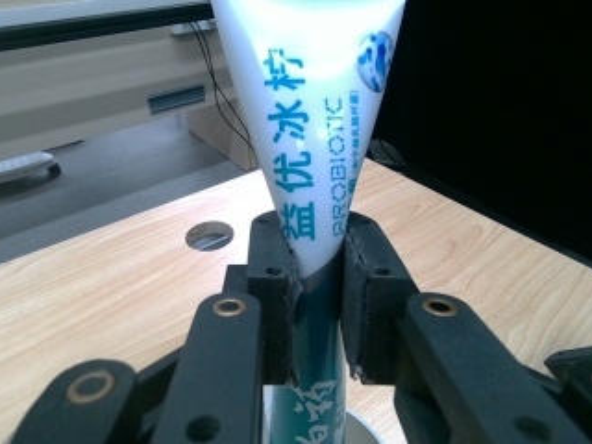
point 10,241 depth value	1315 millimeters.
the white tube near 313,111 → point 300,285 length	39 millimeters.
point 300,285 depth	92 millimeters.
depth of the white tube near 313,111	78 millimeters.
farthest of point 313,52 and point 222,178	Point 222,178.
